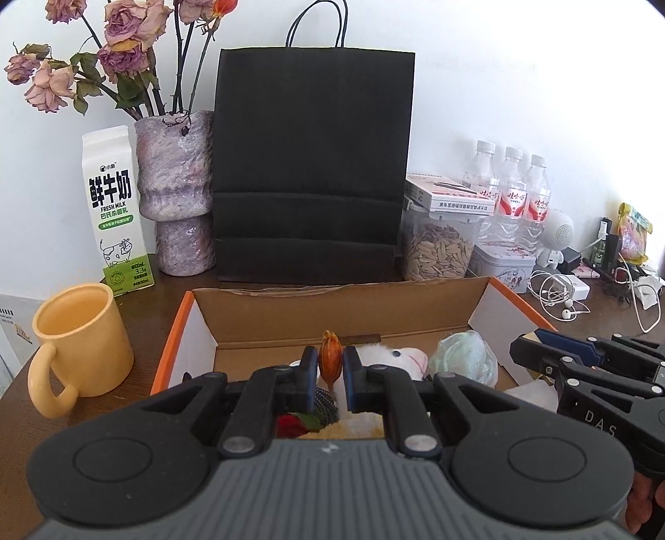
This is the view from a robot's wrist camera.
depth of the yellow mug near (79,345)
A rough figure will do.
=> I'd say 20 centimeters.
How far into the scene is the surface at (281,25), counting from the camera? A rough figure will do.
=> It's about 36 centimeters away.
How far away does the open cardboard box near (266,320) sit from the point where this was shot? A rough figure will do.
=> Roughly 30 centimeters.
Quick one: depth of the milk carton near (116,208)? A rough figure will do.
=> Estimated at 33 centimeters.
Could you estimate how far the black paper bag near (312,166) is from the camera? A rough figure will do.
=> Depth: 38 centimeters.
